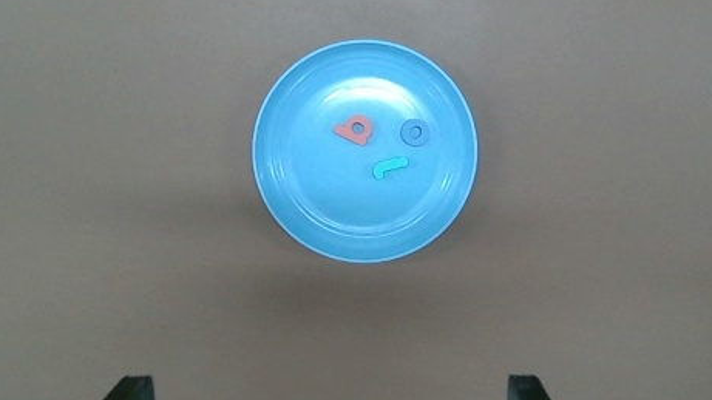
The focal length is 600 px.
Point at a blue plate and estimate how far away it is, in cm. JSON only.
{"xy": [320, 207], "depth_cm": 54.7}
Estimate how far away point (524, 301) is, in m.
0.568
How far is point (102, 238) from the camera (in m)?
0.557
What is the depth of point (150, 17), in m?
0.533
